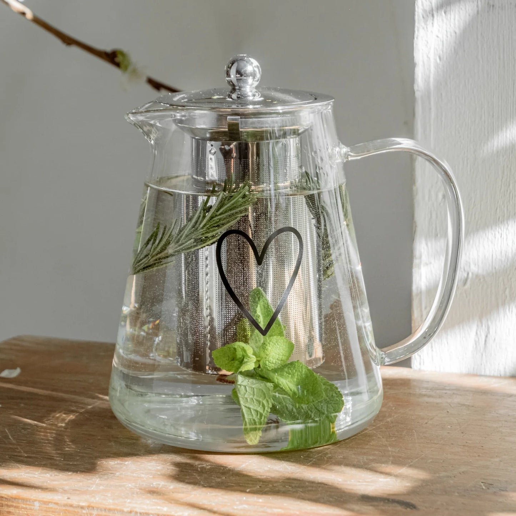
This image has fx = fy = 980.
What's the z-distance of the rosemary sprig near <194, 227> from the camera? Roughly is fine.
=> 46 cm.
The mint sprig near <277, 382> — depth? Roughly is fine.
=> 45 cm.
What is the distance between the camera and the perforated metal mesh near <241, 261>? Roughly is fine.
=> 45 cm.
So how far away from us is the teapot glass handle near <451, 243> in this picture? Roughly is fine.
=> 49 cm.
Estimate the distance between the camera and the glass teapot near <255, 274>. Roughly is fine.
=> 45 cm.
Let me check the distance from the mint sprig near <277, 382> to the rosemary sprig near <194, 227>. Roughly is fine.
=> 8 cm.
